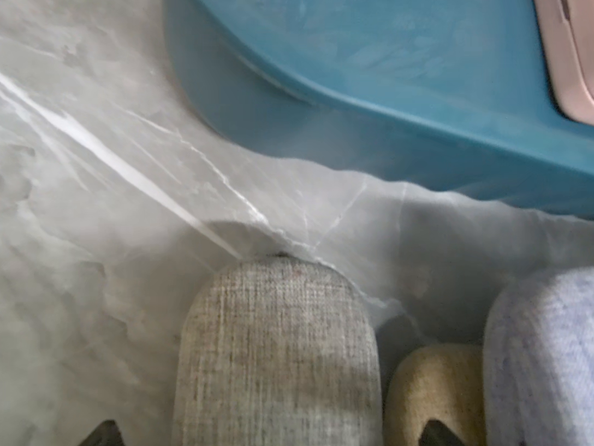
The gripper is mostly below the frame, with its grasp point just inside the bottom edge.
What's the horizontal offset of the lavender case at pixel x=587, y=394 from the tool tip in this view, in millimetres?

74 millimetres to the right

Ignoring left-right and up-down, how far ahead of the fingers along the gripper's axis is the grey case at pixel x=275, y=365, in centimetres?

Roughly 0.8 centimetres

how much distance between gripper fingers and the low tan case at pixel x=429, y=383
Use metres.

Roughly 0.058 metres

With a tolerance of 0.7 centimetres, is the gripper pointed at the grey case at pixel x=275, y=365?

No

